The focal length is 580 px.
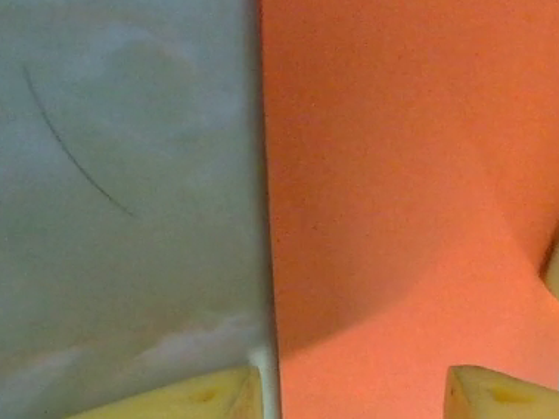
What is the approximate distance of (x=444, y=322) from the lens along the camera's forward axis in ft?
0.40

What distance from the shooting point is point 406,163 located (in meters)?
0.10

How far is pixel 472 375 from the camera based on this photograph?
0.08m

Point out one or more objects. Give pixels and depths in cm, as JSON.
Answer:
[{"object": "paper", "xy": [449, 89], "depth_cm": 9.9}]

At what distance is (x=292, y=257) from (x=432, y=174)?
3.2 centimetres

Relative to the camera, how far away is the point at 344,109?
3.44 inches

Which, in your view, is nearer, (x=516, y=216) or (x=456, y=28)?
(x=456, y=28)

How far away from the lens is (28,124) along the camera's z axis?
64mm

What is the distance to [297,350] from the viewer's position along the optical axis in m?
0.10

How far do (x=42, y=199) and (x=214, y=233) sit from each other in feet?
0.08

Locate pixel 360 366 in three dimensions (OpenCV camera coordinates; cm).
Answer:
(1.6, 3.0, 11.1)

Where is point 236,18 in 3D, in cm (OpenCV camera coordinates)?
(-0.5, -2.4, 7.3)

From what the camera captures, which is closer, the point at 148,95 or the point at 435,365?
the point at 148,95

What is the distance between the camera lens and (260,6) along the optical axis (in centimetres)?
7.4

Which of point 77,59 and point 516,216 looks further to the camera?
point 516,216

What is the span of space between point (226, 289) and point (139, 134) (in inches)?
1.08

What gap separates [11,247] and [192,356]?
3.1cm

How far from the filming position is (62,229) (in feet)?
0.23
